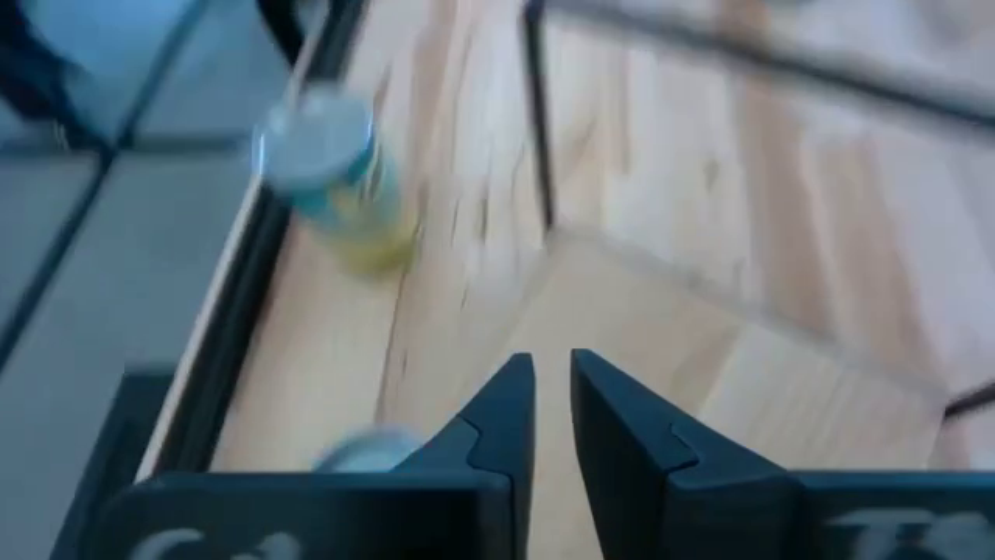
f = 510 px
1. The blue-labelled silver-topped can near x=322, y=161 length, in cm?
I'd guess 11.1 cm.
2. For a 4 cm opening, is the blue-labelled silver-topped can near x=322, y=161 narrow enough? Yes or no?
No.
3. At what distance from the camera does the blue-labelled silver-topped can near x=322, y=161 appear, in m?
The camera is 0.263 m from the blue-labelled silver-topped can near x=322, y=161.
